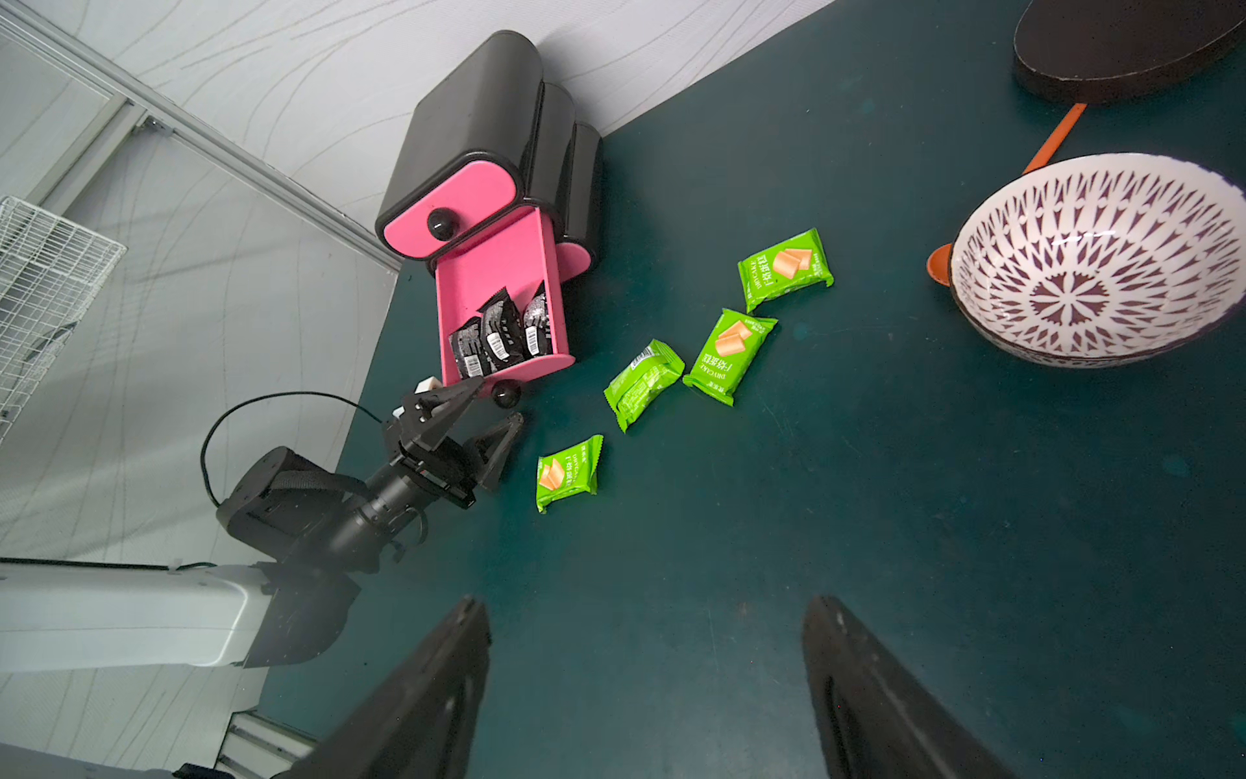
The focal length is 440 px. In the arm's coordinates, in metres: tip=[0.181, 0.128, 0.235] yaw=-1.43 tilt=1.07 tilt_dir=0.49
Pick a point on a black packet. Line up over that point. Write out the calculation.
Black packet: pixel (500, 312)
Going straight down, the gripper lands at: (840, 640)
Offset right in the image ≈ -0.254 m
Offset up in the image ≈ 0.272 m
Image right, in the arm's axes = (cos(yaw), sin(yaw)) = (cos(-1.43), sin(-1.43)) = (0.140, -0.990)
Image up, in the arm's axes = (-sin(yaw), cos(yaw)) = (0.990, 0.140)
Move = offset right × image right + offset up × image up = -0.254 × (0.140, -0.990) + 0.272 × (0.990, 0.140) = (0.234, 0.290) m
Target = tip + move = (0.181, 0.128) + (0.234, 0.290) = (0.415, 0.418) m
Distance to move = √(0.234² + 0.290²) = 0.373 m
Lined up already (within 0.02 m)? 0.373 ≥ 0.02, so no
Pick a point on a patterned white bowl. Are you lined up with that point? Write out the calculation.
Patterned white bowl: pixel (1097, 269)
Going straight down, the gripper lands at: (840, 640)
Offset right in the image ≈ 0.182 m
Offset up in the image ≈ 0.178 m
Image right, in the arm's axes = (cos(yaw), sin(yaw)) = (cos(-1.43), sin(-1.43)) = (0.140, -0.990)
Image up, in the arm's axes = (-sin(yaw), cos(yaw)) = (0.990, 0.140)
Move = offset right × image right + offset up × image up = 0.182 × (0.140, -0.990) + 0.178 × (0.990, 0.140) = (0.202, -0.155) m
Target = tip + move = (0.181, 0.128) + (0.202, -0.155) = (0.383, -0.027) m
Distance to move = √(0.202² + (-0.155)²) = 0.255 m
Lined up (within 0.02 m)? 0.255 ≥ 0.02, so no
